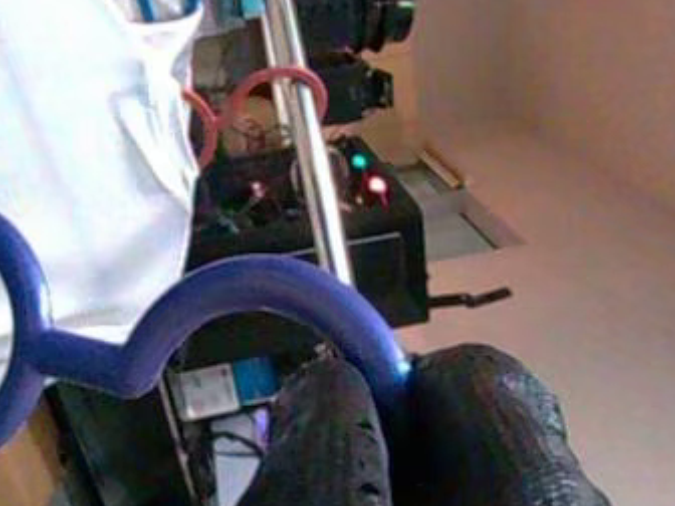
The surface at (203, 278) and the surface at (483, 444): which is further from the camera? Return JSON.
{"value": "surface at (203, 278)"}

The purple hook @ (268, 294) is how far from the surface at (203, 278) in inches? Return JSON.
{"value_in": 0.3}

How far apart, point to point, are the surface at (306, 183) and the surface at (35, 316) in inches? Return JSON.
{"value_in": 17.4}

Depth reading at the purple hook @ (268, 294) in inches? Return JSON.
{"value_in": 3.6}

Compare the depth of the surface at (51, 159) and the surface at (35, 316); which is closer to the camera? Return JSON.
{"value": "surface at (35, 316)"}

